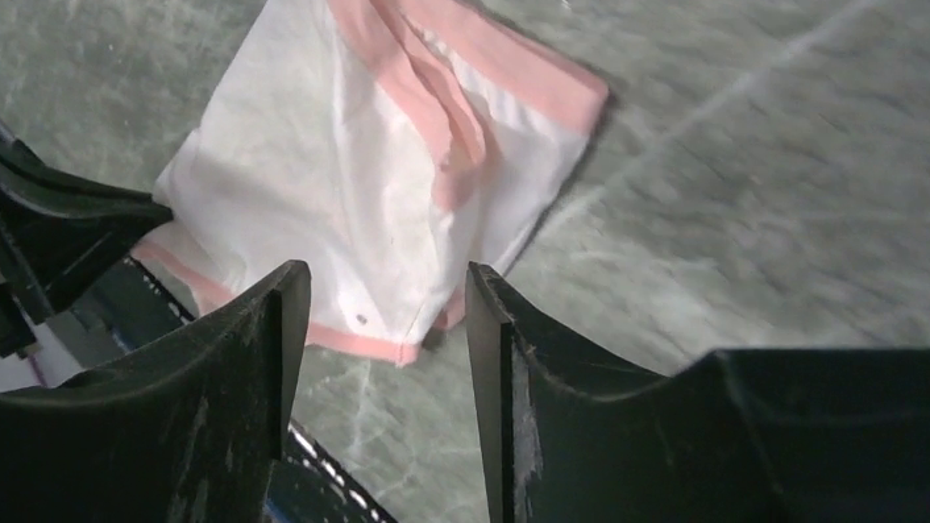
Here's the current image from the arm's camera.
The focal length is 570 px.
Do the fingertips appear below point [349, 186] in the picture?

yes

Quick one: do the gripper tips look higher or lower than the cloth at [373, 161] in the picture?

lower

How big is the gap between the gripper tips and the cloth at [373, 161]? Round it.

9 cm

